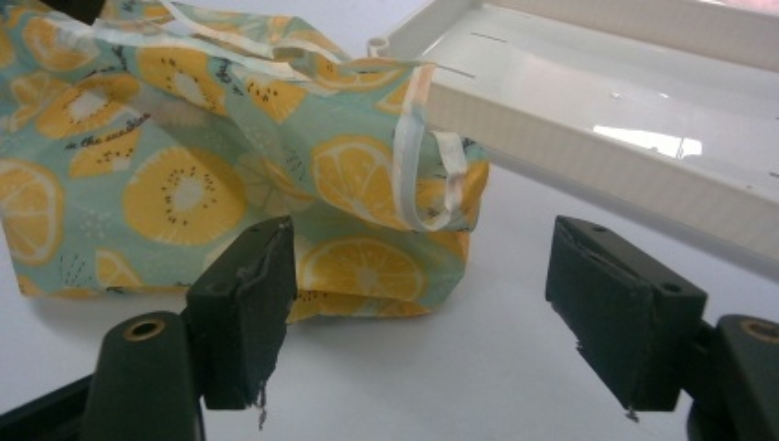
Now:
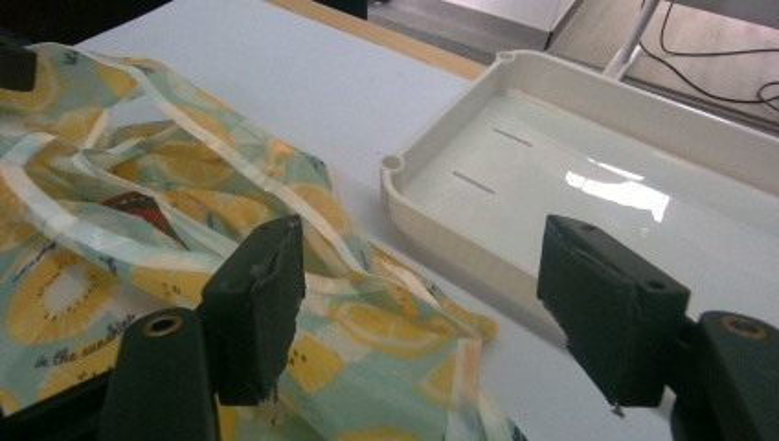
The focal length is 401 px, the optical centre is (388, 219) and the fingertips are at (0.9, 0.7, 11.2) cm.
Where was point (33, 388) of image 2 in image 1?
[66, 161]
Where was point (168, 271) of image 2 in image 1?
[166, 48]
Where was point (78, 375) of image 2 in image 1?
[104, 153]
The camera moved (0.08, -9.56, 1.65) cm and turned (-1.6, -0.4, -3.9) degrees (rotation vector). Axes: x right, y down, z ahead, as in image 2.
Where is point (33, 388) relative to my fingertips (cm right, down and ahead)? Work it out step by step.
Match in image 1: (66, 161)
Lens distortion: small
With the camera's turn undone = (66, 161) rotated by (1.6, 0.4, 3.9) degrees = (74, 128)
Disparity in y = 128 − 388 = -260 px
Pixels from centre = 128 − 219 = -91 px
Depth = (focal length × move down − pixels from centre × move ahead) ÷ disparity = (401 × (-9.56) − (-91) × 1.65) ÷ (-260) = (-3833.56 − (-150.15)) ÷ (-260) = -3683.41 ÷ (-260) = 14.2 cm
Right of the camera = (x − centre x) × depth ÷ focal length = (33 − 388) × 14.2 ÷ 401 = -12.6 cm
Down from the camera = (y − centre y) × depth ÷ focal length = (388 − 219) × 14.2 ÷ 401 = 6.0 cm
Offset = (right, down, depth) − fingertips = (-12.6, 6.0, 14.2) − (0.9, 0.7, 11.2) = (-13.5, 5.3, 3.0) cm
Between the fingers? no
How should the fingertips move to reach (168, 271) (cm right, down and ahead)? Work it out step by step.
Match in image 1: (166, 48)
Lens distortion: small
With the camera's turn undone = (166, 48) rotated by (1.6, 0.4, 3.9) degrees = (179, 20)
Disparity in y = 20 − 271 = -251 px
Pixels from centre = 20 − 219 = -199 px
Depth = (focal length × move down − pixels from centre × move ahead) ÷ disparity = (401 × (-9.56) − (-199) × 1.65) ÷ (-251) = (-3833.56 − (-328.35)) ÷ (-251) = -3505.21 ÷ (-251) = 14.0 cm
Right of the camera = (x − centre x) × depth ÷ focal length = (168 − 388) × 14.0 ÷ 401 = -7.7 cm
Down from the camera = (y − centre y) × depth ÷ focal length = (271 − 219) × 14.0 ÷ 401 = 1.8 cm
Offset = (right, down, depth) − fingertips = (-7.7, 1.8, 14.0) − (0.9, 0.7, 11.2) = (-8.6, 1.1, 2.8) cm
Between the fingers? no
